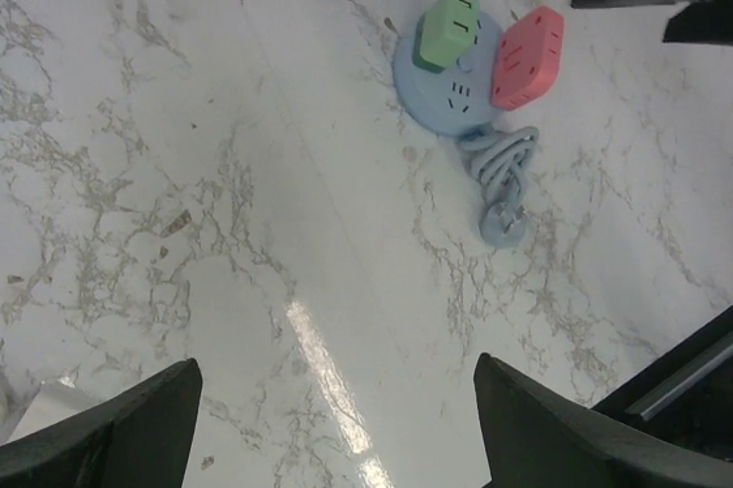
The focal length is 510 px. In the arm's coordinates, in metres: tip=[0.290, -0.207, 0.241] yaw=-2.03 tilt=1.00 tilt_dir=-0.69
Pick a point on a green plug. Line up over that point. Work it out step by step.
Green plug: pixel (448, 28)
Going straight down, the gripper lands at: (235, 357)
Gap right in the image ~ 0.132 m
Gap up in the image ~ 0.223 m
Image right, in the arm's axes = (cos(yaw), sin(yaw)) = (cos(-2.03), sin(-2.03)) = (-0.443, -0.896)
Image up, in the arm's axes = (-sin(yaw), cos(yaw)) = (0.896, -0.443)
Move = gap right * image right + gap up * image up = 0.132 * (-0.443, -0.896) + 0.223 * (0.896, -0.443) = (0.141, -0.217) m
Target = tip + move = (0.290, -0.207) + (0.141, -0.217) = (0.431, -0.424) m
Length of the move = sqrt(0.141**2 + (-0.217)**2) = 0.259 m
Lined up already (within 0.02 m)? 0.259 >= 0.02, so no
